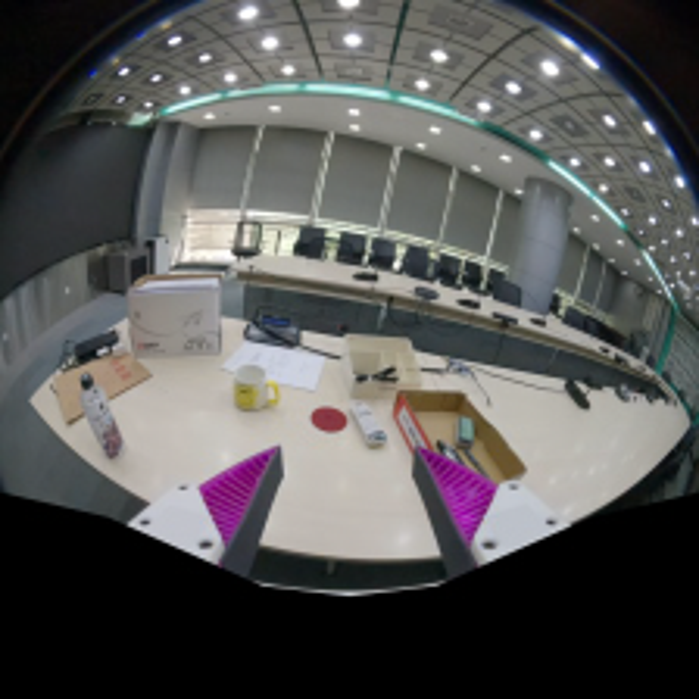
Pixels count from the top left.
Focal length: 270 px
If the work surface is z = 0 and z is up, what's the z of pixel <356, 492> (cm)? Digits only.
0.0

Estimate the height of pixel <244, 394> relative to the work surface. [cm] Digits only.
5.4

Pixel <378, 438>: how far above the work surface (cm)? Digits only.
2.0

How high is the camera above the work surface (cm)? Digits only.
45.6

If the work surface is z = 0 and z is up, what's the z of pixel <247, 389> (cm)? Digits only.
7.0

